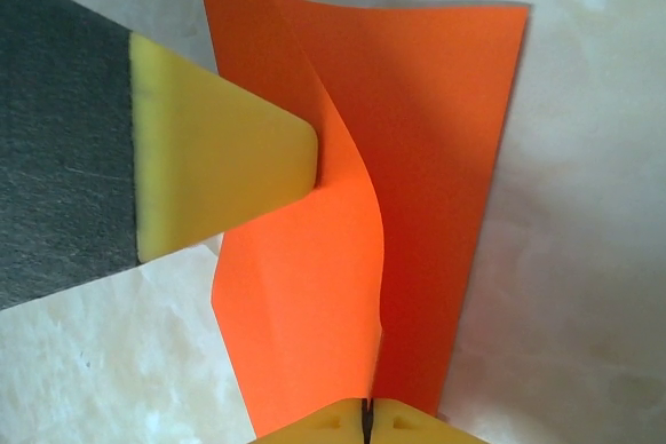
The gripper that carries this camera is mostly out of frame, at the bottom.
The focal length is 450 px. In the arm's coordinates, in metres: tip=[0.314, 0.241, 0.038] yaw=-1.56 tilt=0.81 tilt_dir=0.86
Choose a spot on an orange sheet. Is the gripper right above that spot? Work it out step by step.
Orange sheet: at (415, 80)
Going straight down, the gripper lands at: (429, 398)
Offset right in the image ≈ -0.001 m
Offset up in the image ≈ 0.081 m
Image right, in the arm's axes = (cos(yaw), sin(yaw)) = (cos(-1.56), sin(-1.56)) = (0.011, -1.000)
Image up, in the arm's axes = (-sin(yaw), cos(yaw)) = (1.000, 0.011)
Move = offset right * image right + offset up * image up = -0.001 * (0.011, -1.000) + 0.081 * (1.000, 0.011) = (0.081, 0.002) m
New position = tip + move = (0.314, 0.241) + (0.081, 0.002) = (0.395, 0.243) m
Length of the move = sqrt(0.081^2 + 0.002^2) = 0.081 m
Lined up (within 0.02 m)? 0.081 >= 0.02, so no
